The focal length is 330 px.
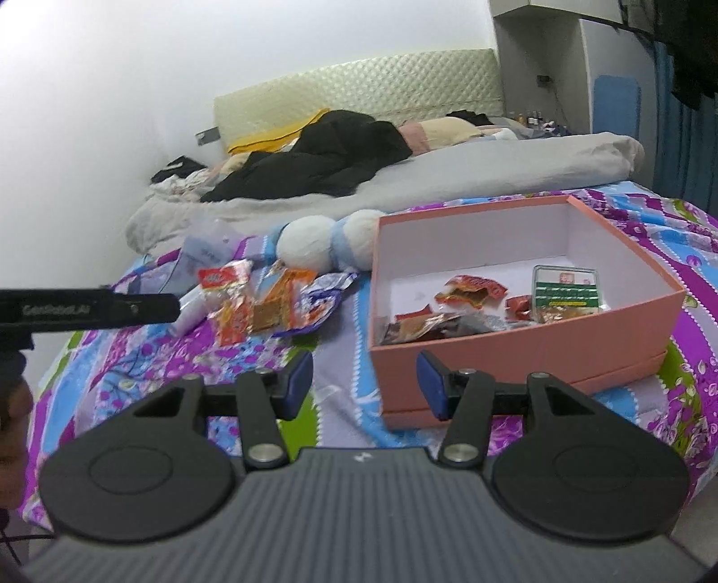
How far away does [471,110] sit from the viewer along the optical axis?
180.7 centimetres

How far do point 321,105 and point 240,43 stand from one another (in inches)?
28.05

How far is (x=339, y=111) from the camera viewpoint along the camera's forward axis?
3.434 feet

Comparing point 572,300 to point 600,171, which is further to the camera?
point 600,171

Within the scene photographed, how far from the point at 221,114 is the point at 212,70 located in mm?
323

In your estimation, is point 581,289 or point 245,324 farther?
point 245,324

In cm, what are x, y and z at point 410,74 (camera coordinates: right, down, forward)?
(27.3, -121.0, 171.0)

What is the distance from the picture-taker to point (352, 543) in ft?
0.12

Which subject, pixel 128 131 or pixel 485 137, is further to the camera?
pixel 128 131

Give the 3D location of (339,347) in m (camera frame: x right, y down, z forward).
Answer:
(-0.033, 0.095, 0.446)

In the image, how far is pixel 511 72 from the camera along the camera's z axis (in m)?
1.71

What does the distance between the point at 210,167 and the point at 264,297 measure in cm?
185.9

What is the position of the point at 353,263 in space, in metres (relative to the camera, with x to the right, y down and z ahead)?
(-0.019, -0.024, 0.574)

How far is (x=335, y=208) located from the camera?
761 millimetres

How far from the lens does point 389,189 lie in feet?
2.62

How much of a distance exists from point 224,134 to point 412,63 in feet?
4.07

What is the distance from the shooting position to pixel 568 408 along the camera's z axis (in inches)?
2.84

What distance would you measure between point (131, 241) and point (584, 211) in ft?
4.64

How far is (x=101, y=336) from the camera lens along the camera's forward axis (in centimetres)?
52.9

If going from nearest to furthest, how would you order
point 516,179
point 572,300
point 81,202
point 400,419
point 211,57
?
point 400,419
point 572,300
point 516,179
point 81,202
point 211,57

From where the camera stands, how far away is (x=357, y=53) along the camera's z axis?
66.99 inches

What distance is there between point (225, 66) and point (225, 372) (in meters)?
2.05

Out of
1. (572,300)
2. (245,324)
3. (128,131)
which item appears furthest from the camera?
(128,131)
